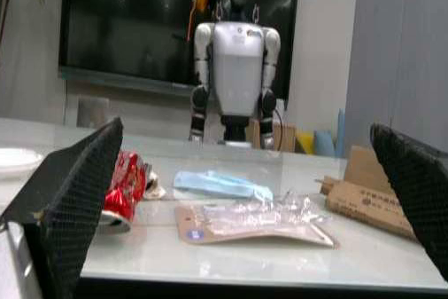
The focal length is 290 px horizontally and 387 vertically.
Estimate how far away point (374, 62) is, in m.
1.730
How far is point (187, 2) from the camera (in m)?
2.460
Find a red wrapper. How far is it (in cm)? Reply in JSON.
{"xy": [122, 189], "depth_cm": 28.0}
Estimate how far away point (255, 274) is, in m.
0.265
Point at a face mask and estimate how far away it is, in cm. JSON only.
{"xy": [222, 185], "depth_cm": 46.9}
